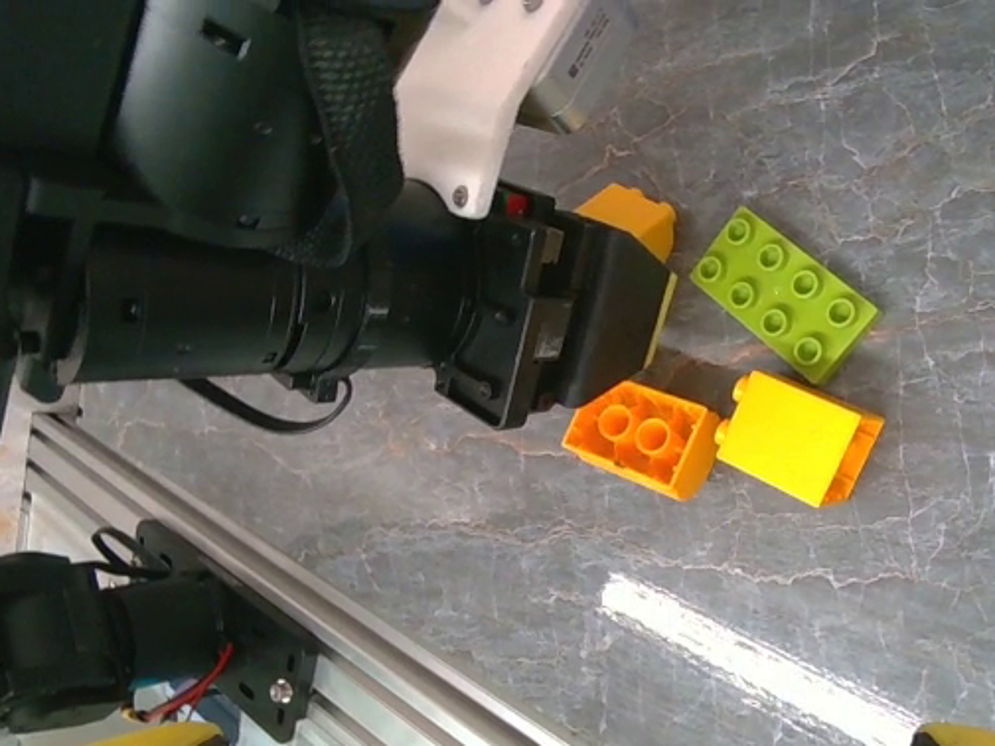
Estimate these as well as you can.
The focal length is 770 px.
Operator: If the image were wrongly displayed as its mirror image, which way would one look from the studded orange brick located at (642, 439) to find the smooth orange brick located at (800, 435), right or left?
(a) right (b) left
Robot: b
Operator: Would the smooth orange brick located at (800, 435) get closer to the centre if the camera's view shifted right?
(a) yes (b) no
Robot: a
